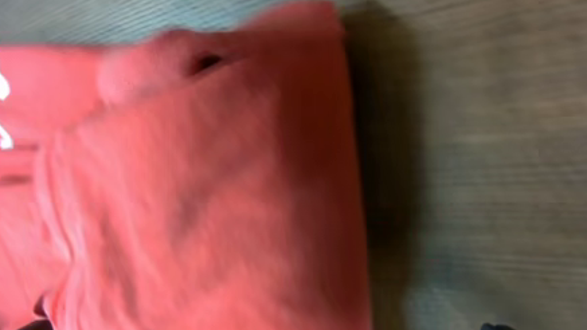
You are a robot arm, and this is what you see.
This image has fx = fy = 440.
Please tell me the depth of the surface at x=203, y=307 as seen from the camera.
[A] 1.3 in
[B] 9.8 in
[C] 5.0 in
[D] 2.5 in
[C]
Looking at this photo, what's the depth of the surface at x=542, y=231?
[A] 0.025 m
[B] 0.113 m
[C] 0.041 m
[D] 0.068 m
[B]
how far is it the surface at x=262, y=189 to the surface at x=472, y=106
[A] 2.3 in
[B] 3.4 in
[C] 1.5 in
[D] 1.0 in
[A]
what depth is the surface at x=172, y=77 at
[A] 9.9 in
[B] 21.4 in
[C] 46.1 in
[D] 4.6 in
[D]
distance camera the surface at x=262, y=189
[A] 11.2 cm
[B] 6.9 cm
[A]
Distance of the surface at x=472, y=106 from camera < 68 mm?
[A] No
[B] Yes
[A]
